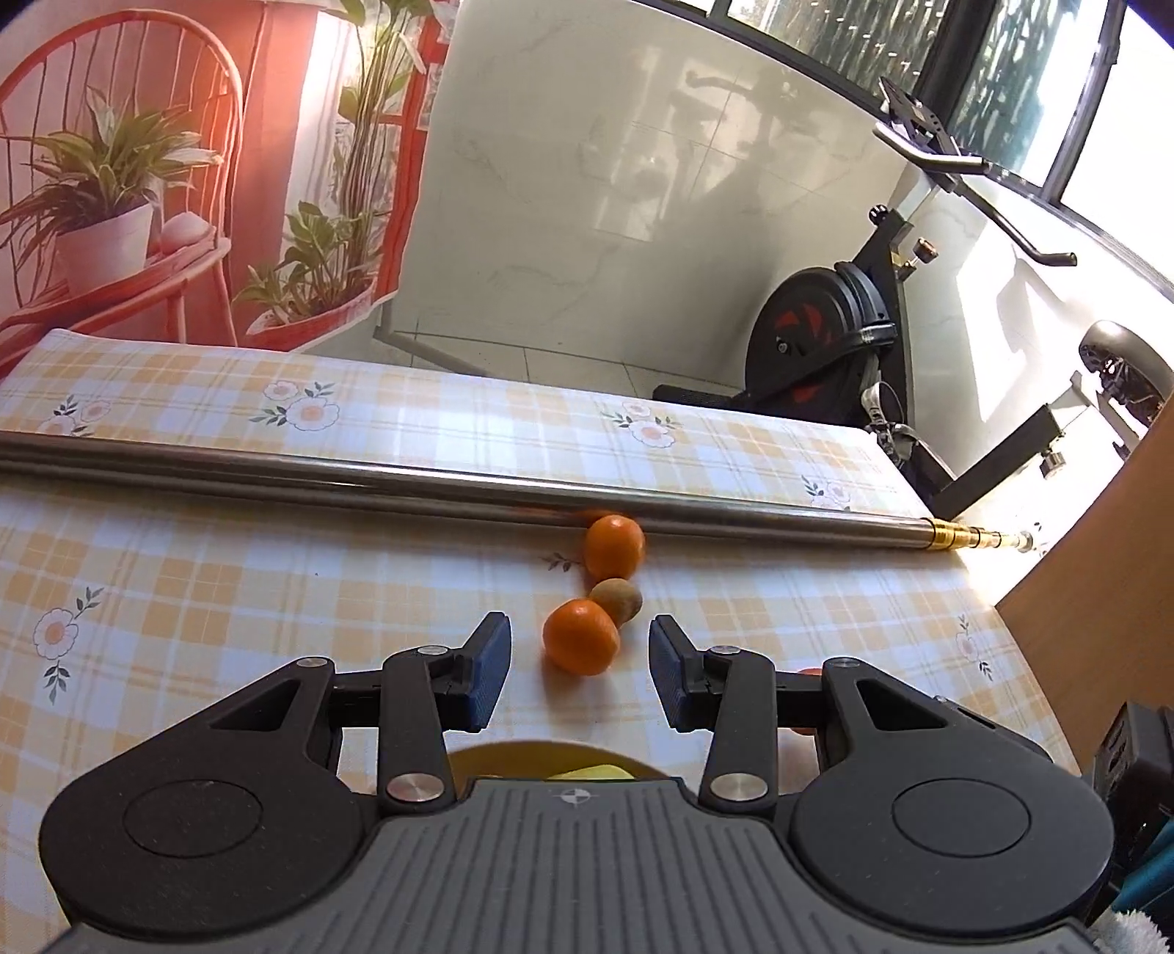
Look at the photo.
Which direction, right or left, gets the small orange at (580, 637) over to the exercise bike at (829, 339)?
right

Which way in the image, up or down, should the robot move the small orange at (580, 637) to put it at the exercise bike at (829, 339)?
up

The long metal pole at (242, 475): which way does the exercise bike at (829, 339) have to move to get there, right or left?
left

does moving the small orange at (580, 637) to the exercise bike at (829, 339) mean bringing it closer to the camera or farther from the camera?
farther

